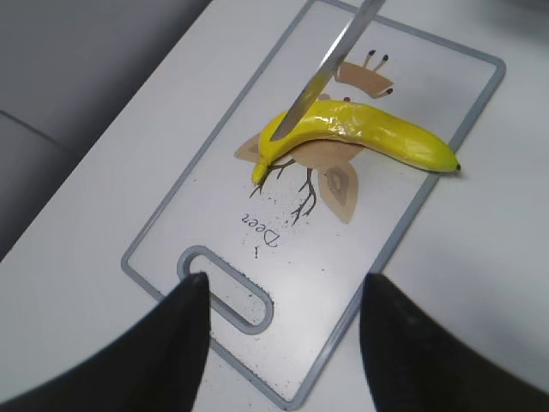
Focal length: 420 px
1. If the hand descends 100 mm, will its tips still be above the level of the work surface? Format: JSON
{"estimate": true}
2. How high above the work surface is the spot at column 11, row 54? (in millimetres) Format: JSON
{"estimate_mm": 106}
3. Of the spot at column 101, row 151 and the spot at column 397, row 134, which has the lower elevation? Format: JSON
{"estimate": "spot at column 101, row 151"}
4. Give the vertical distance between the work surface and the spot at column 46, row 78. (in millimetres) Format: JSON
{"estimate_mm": 66}
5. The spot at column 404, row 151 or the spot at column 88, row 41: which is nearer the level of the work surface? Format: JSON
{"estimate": "spot at column 404, row 151"}
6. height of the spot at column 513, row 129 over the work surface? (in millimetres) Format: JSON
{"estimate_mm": 0}
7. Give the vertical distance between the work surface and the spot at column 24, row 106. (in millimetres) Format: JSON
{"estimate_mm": 64}
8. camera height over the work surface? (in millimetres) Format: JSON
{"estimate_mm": 382}
